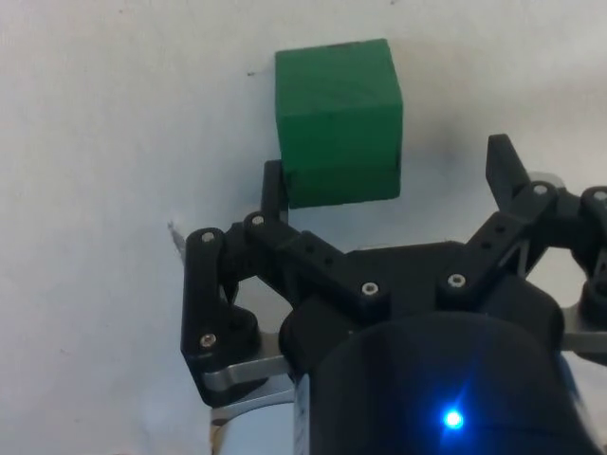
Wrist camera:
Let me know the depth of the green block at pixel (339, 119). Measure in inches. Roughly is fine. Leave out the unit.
9
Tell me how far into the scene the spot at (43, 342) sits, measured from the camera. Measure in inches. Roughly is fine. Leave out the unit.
16
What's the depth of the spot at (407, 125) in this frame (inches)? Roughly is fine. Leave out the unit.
11
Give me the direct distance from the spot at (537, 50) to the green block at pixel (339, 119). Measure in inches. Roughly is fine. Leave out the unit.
4
